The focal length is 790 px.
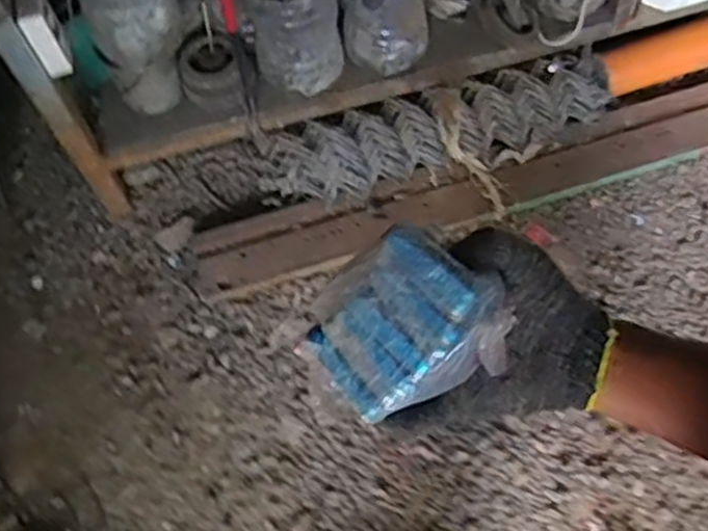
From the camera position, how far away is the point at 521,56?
163.5 centimetres

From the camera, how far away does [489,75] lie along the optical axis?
5.419 feet

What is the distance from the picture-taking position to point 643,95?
66.68 inches

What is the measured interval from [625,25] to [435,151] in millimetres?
487

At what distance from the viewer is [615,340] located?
0.49m

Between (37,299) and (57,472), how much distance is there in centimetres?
36.6

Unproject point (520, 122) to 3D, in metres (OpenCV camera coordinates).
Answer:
(0.353, -0.304, 1.660)

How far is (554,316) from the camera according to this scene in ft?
1.63

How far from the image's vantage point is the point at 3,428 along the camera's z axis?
1.54 meters

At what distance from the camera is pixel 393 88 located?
1.62 metres

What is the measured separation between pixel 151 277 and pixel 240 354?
26.4cm

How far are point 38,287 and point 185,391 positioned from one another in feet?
1.33

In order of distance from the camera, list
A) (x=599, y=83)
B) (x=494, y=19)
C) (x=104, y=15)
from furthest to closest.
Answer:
(x=599, y=83) > (x=494, y=19) > (x=104, y=15)

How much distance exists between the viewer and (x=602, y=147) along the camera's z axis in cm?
166.9

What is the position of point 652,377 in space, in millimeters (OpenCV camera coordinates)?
(183, 69, 480)

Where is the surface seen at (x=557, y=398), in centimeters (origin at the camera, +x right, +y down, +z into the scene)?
(13.0, 8.5, 49.9)

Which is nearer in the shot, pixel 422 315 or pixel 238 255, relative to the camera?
pixel 422 315

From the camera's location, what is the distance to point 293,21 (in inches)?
55.03

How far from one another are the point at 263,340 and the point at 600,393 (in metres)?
1.14

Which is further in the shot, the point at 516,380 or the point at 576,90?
the point at 576,90

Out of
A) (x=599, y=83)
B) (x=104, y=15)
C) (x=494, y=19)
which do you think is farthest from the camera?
(x=599, y=83)

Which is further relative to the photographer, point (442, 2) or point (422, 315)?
point (442, 2)

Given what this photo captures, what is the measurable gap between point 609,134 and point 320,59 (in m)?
0.64
